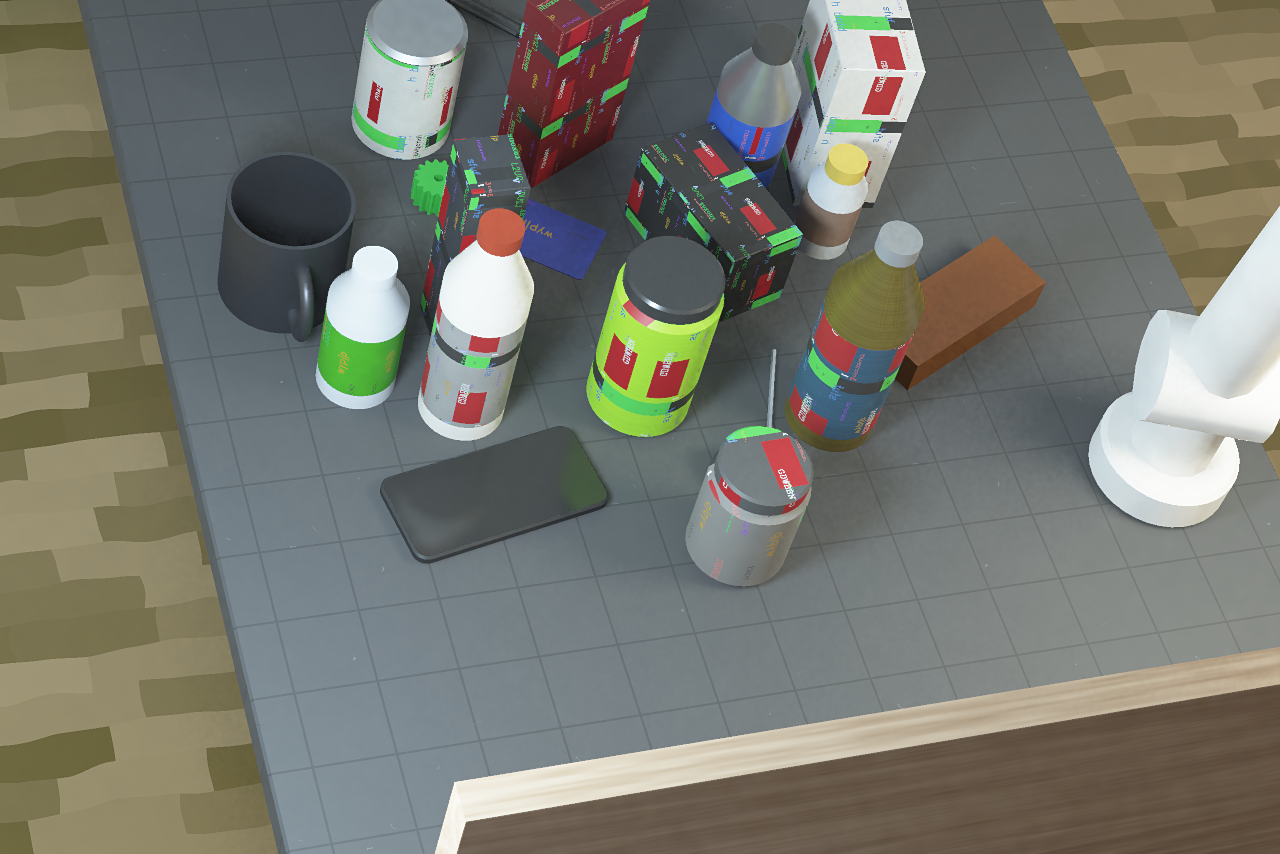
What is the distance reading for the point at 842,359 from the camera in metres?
1.89

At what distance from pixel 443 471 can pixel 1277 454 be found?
4.464ft

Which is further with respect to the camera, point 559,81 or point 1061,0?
point 1061,0

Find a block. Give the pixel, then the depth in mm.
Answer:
[968, 307], 2038 mm

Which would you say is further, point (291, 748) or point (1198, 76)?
point (1198, 76)

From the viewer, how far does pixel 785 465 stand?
182.7 cm

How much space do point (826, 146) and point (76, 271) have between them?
104.1 centimetres

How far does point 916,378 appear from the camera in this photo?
2.01 m

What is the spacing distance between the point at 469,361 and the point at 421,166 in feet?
0.79

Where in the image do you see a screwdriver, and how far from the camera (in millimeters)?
[489, 16], 2150 millimeters

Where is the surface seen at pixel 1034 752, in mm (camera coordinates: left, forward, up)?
(-190, 1324, -156)

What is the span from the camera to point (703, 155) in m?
2.02

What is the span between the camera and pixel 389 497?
1863 millimetres

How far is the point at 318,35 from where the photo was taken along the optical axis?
211.7cm

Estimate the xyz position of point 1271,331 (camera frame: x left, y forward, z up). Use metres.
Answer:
(-0.414, 1.807, 0.063)

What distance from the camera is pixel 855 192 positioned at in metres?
2.03

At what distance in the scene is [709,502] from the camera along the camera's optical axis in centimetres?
183.5

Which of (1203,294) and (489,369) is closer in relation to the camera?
(489,369)

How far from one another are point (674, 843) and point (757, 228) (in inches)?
30.42
